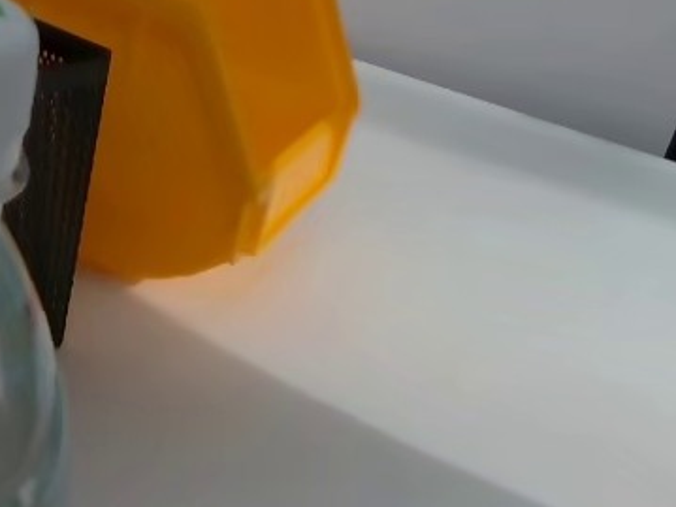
Q1. Could you estimate how far the pen holder seen at (63, 204) is from the camera?
A1. 362 millimetres.

Q2. Which of these is closer to the viewer: the point at (443, 161) or the yellow bin seen at (185, 83)?
A2. The yellow bin seen at (185, 83).

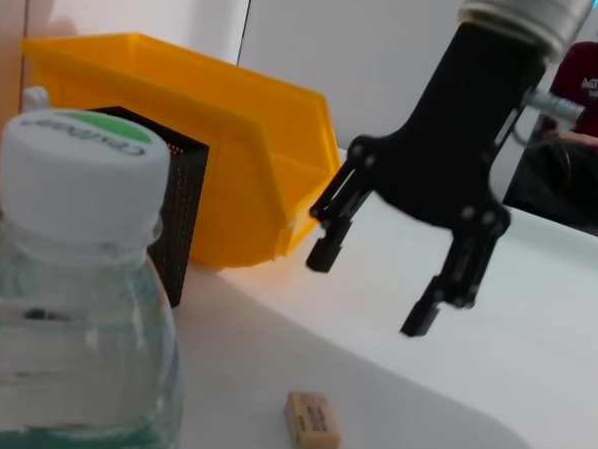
Q3. Could you estimate how far the point at (576, 393) is from the camera?
A3. 422 millimetres.

Q4. Which of these is closer to the viewer: the point at (109, 171) or the trash can seen at (231, 169)?
A4. The point at (109, 171).

